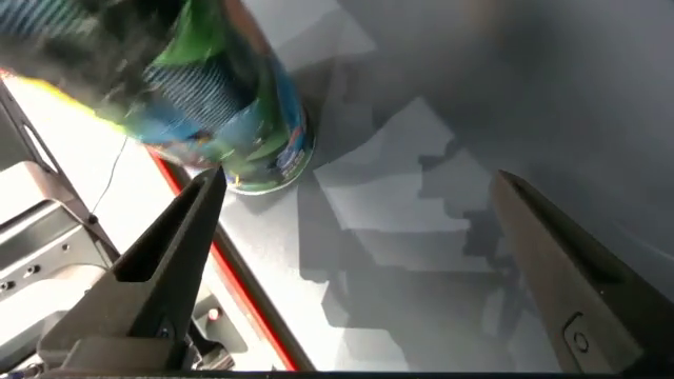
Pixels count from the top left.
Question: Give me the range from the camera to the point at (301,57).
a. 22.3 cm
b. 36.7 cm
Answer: a

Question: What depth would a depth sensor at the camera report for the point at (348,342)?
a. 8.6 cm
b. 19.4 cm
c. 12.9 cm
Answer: b

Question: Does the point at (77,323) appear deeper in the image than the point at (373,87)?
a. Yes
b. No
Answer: b

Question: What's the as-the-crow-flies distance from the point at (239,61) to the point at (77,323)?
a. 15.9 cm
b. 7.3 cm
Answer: b

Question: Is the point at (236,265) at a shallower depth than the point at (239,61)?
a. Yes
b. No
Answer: b

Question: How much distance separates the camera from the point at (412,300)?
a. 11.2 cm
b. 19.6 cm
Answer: b

